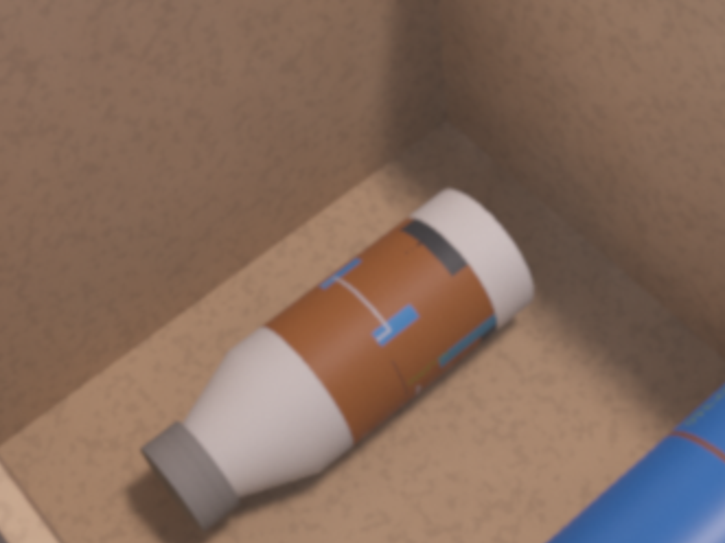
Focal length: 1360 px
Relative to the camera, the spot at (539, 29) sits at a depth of 0.39 m.
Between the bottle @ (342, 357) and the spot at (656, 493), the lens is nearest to the spot at (656, 493).
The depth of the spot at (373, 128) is 0.45 m.
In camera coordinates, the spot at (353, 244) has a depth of 0.45 m.
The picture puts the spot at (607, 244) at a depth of 0.44 m.
